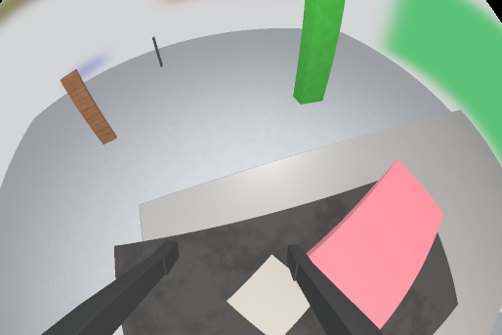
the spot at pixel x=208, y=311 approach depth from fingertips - 1.1 inches
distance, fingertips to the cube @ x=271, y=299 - 2.0 inches
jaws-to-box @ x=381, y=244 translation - 5.0 inches right, 0.2 inches down, 0.2 inches forward
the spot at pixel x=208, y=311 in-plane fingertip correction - 1.2 inches left, 3.6 inches down
